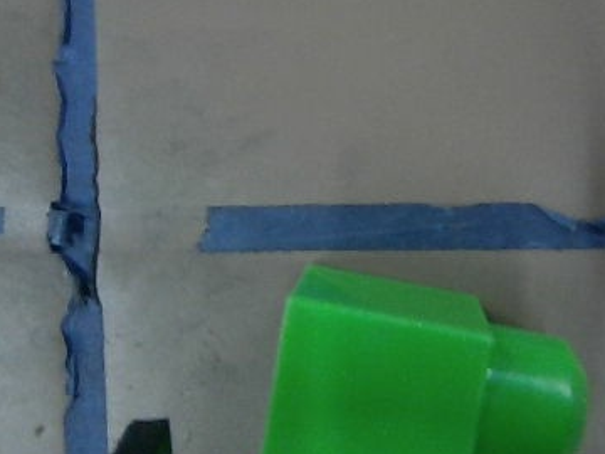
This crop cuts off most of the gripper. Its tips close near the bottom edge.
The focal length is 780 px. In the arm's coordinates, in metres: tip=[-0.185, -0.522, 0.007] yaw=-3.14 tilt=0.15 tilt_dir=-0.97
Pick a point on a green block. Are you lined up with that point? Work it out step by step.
Green block: at (402, 392)
Going straight down, the gripper lands at: (407, 439)
Error right in the image ≈ 0.000 m
Error up in the image ≈ 0.016 m
Image right, in the arm's axes = (cos(yaw), sin(yaw)) = (cos(-3.14), sin(-3.14)) = (-1.000, -0.002)
Image up, in the arm's axes = (-sin(yaw), cos(yaw)) = (0.002, -1.000)
Move = error right × image right + error up × image up = 0.000 × (-1.000, -0.002) + 0.016 × (0.002, -1.000) = (0.000, -0.016) m
New position = tip + move = (-0.185, -0.522) + (0.000, -0.016) = (-0.185, -0.538) m
Length of the move = √(0.000² + (-0.016)²) = 0.016 m
Lined up (within 0.02 m)? 0.016 < 0.02, so yes
